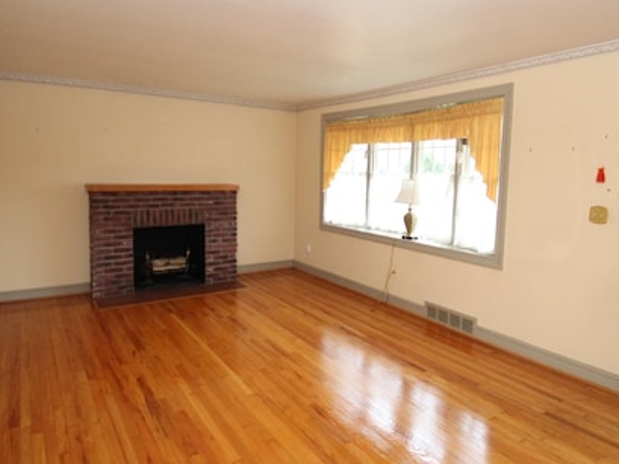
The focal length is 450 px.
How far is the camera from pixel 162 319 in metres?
4.68

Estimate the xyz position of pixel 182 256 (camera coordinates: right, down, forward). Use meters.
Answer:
(-1.66, 0.31, 6.07)

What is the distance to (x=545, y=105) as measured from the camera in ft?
11.3

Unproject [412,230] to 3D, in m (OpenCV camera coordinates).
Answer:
(1.16, -0.02, 4.92)

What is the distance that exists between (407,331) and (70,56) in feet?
13.2

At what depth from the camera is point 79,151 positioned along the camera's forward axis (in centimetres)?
534

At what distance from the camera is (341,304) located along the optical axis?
5.21 meters

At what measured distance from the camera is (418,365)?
365cm

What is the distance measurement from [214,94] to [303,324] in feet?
10.6

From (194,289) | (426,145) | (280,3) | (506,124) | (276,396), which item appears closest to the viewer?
(280,3)

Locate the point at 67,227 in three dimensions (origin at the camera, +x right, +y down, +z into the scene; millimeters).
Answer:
(-2791, -64, 5403)

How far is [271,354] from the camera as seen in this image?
3830 millimetres

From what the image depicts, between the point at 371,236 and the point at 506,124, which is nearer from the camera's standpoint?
the point at 506,124

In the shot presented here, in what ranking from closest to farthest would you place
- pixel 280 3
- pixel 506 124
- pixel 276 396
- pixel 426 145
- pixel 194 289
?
pixel 280 3
pixel 276 396
pixel 506 124
pixel 426 145
pixel 194 289

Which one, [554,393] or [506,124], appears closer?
[554,393]

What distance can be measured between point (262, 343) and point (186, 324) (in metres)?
0.93

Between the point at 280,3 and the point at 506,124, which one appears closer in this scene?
the point at 280,3

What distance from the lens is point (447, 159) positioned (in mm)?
4489

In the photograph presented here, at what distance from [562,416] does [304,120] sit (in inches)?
196

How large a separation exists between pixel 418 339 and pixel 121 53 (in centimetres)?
367

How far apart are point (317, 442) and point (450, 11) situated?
104 inches

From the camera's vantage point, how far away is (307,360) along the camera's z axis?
3.71 m

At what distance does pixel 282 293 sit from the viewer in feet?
18.4
